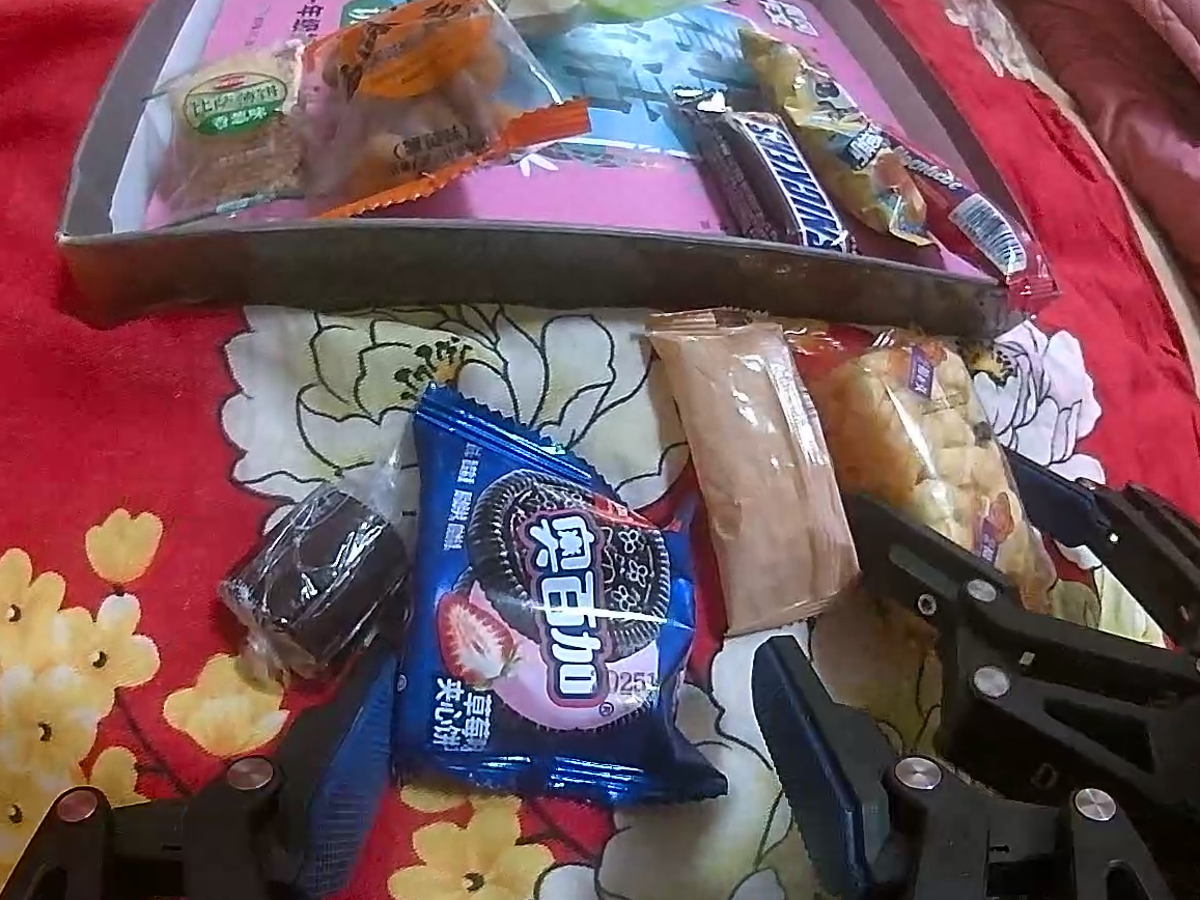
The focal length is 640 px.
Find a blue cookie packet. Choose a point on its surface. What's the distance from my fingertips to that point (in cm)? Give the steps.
Where the fingertips would meet: at (590, 645), depth ≈ 13.1 cm
Blue cookie packet: at (555, 609), depth ≈ 11.0 cm
Ahead = object depth - fingertip depth = 11.0 - 13.1 = -2.1 cm
Right of the fingertips ≈ -0.6 cm
Down from the fingertips ≈ -1.2 cm
Straight-line distance = sqrt(ahead^2 + right^2 + down^2) = sqrt((-2.1)^2 + (-0.6)^2 + (-1.2)^2) = 2.5 cm
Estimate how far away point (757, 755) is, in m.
0.13
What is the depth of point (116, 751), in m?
0.09
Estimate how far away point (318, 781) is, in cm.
7.3
